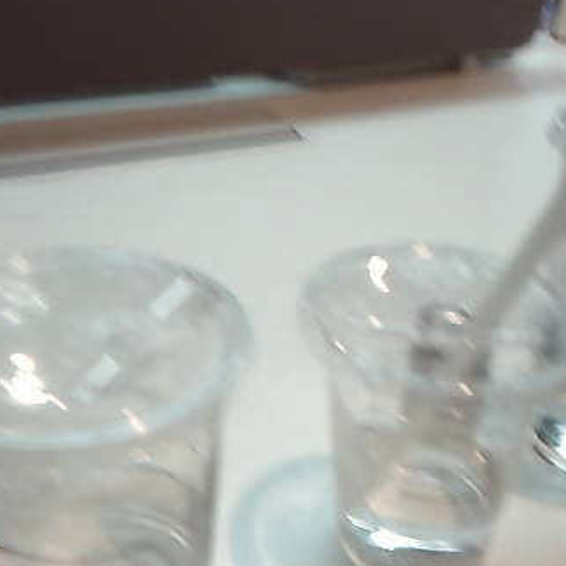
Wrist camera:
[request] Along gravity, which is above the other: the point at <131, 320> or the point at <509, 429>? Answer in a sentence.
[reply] The point at <131, 320> is higher.
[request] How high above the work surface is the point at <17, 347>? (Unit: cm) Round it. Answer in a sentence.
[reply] It's 12 cm up.
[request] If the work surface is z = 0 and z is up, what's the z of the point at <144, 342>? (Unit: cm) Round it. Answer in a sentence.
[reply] It's 12 cm up.
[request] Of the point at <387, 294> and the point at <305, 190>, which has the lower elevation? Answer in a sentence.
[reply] The point at <305, 190> is lower.
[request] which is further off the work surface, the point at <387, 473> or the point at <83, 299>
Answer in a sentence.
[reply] The point at <83, 299> is higher.
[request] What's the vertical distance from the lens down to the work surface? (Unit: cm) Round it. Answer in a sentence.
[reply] It's 24 cm up.
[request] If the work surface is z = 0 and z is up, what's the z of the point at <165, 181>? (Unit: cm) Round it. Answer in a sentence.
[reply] It's 0 cm up.
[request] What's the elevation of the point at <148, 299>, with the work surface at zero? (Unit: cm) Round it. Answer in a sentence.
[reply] Its height is 13 cm.
